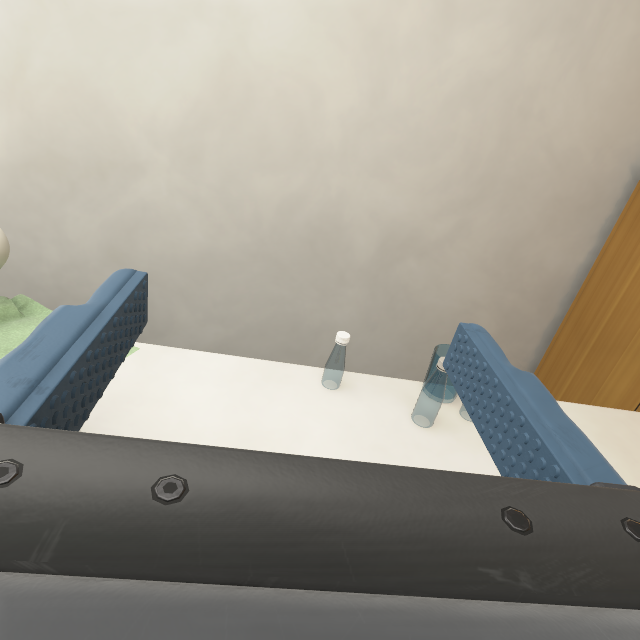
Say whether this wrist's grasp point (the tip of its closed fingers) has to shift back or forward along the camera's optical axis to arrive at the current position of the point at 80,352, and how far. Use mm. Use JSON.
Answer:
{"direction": "back", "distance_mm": 56}

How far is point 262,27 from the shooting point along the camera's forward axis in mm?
1151

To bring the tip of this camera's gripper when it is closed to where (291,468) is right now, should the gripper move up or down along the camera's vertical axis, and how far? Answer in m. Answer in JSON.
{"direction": "down", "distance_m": 0.022}

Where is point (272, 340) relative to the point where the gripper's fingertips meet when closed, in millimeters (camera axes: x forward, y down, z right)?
(1485, 79, -181)

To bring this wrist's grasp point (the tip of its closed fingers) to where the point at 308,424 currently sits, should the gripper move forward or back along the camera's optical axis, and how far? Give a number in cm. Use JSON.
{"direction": "forward", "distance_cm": 52.1}

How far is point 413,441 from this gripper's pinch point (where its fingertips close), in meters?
0.593

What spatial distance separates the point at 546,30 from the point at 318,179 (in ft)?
2.497

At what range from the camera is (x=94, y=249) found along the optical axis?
56.17 inches

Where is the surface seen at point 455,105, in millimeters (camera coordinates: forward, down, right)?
(1269, -649, 410)

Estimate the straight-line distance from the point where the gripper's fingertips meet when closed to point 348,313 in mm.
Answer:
1448

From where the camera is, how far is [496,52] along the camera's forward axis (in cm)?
120.8

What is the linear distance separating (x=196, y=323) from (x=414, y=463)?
1.139 m

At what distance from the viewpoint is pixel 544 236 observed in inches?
58.53

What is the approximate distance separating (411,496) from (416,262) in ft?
4.931

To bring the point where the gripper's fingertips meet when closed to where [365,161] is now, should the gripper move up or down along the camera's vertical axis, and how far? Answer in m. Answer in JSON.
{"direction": "up", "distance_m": 0.504}

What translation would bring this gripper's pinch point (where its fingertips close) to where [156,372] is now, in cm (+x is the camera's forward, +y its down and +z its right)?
(55.6, 8.8, -27.1)

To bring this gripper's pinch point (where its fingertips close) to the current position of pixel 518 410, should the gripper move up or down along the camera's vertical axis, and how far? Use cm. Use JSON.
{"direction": "down", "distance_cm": 2.4}

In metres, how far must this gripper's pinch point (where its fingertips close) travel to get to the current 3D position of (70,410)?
0.081

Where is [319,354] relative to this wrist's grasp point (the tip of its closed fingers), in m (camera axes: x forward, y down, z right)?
(1.527, 0.137, 0.003)

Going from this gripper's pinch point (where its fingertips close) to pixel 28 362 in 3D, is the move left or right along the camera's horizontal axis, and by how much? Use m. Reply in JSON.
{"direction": "left", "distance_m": 0.057}
